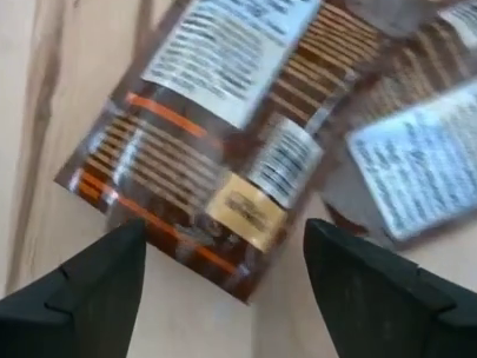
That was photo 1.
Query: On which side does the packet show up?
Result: right
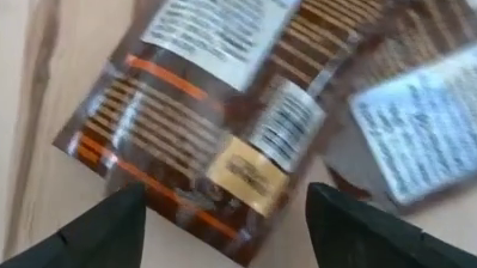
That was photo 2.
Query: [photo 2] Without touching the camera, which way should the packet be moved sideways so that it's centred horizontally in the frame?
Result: left
